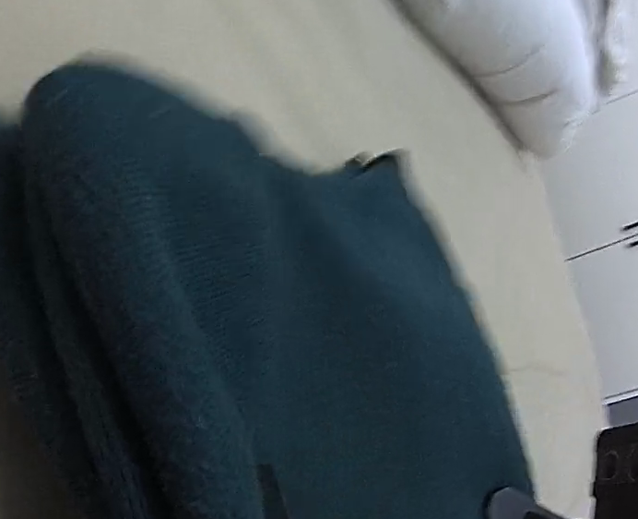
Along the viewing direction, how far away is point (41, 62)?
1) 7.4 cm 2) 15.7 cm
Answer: 2)
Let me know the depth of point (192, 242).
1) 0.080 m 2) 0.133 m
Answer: 2)
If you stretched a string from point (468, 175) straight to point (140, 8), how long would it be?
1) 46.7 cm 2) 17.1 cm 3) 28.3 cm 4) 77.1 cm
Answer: 1)
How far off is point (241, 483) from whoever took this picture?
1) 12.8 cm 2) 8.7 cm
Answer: 2)
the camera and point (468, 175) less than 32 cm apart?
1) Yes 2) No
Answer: 2)
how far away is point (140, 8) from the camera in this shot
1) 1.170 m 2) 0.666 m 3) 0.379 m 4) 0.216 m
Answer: 4)
